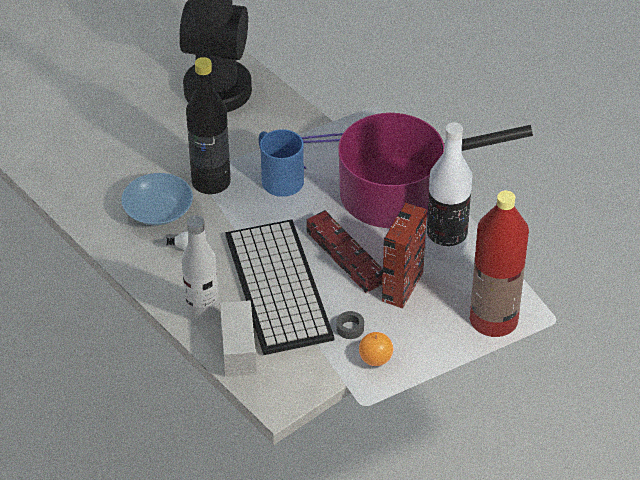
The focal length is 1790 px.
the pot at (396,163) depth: 3.48 m.
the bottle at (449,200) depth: 3.20 m.
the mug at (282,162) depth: 3.36 m.
